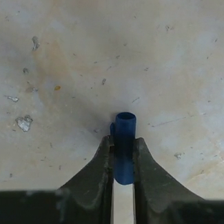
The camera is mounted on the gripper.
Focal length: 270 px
Question: Can you tell how far the blue pen cap at column 125, row 125 is from the camera? Answer in a sentence.
Answer: The blue pen cap at column 125, row 125 sits about 0.141 metres away.

